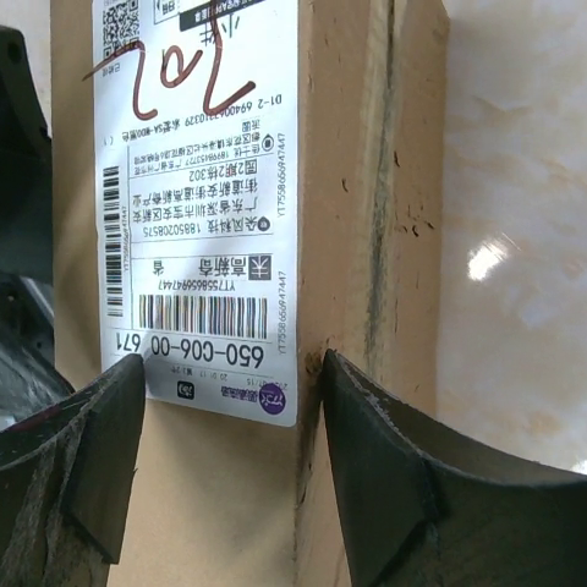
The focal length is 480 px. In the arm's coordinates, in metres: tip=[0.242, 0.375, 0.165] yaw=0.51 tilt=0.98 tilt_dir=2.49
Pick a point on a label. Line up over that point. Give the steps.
Label: pixel (196, 97)
Going straight down, the gripper lands at: (235, 362)
Gap right in the image ≈ -0.002 m
Gap up in the image ≈ 0.077 m
Image right, in the arm's axes = (cos(yaw), sin(yaw)) = (cos(0.51), sin(0.51)) = (0.873, 0.488)
Image up, in the arm's axes = (-sin(yaw), cos(yaw)) = (-0.488, 0.873)
Move = gap right × image right + gap up × image up = -0.002 × (0.873, 0.488) + 0.077 × (-0.488, 0.873) = (-0.039, 0.066) m
Target = tip + move = (0.242, 0.375) + (-0.039, 0.066) = (0.203, 0.441) m
Length of the move = √((-0.039)² + 0.066²) = 0.077 m
Lined up already (within 0.02 m)? 0.077 ≥ 0.02, so no
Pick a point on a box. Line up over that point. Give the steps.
Box: pixel (235, 508)
Going straight down, the gripper lands at: (235, 362)
Gap right in the image ≈ 0.009 m
Gap up in the image ≈ -0.038 m
Image right, in the arm's axes = (cos(yaw), sin(yaw)) = (cos(0.51), sin(0.51)) = (0.873, 0.488)
Image up, in the arm's axes = (-sin(yaw), cos(yaw)) = (-0.488, 0.873)
Move = gap right × image right + gap up × image up = 0.009 × (0.873, 0.488) + (-0.038) × (-0.488, 0.873) = (0.026, -0.029) m
Target = tip + move = (0.242, 0.375) + (0.026, -0.029) = (0.268, 0.346) m
Length of the move = √(0.026² + (-0.029)²) = 0.039 m
Lined up already (within 0.02 m)? 0.039 ≥ 0.02, so no
